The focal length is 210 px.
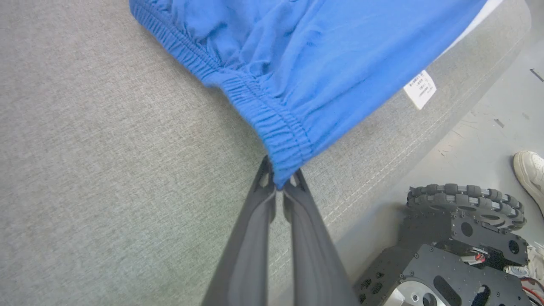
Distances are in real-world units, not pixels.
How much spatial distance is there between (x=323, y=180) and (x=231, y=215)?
7.3cm

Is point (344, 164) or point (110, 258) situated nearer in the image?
point (110, 258)

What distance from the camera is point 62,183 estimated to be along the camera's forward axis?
122 mm

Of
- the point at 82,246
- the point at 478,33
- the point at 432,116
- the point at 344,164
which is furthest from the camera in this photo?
the point at 478,33

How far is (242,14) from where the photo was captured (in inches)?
6.01

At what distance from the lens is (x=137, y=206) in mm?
128

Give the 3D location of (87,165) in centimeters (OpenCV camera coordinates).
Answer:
(-11.5, 1.3, 12.7)

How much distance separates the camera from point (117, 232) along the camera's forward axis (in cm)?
12.2

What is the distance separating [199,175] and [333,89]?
100 millimetres

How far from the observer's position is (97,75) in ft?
0.473

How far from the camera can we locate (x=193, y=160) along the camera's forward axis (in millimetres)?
141

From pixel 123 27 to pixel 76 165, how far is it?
0.366 ft

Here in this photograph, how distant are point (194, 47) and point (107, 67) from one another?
6.6 cm

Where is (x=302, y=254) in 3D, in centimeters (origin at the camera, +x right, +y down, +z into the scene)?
(0.9, 3.2, 6.0)

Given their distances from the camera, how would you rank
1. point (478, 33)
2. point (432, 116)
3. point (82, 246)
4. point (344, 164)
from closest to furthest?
1. point (82, 246)
2. point (344, 164)
3. point (432, 116)
4. point (478, 33)

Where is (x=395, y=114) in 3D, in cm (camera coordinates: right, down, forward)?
(11.7, -2.9, 19.1)

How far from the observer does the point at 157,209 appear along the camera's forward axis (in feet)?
0.426

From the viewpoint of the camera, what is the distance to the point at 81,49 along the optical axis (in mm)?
149

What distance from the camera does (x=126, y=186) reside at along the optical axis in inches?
5.07

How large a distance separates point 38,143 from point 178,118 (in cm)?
8.8

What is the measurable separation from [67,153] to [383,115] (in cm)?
24.1

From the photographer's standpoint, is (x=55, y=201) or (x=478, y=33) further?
(x=478, y=33)
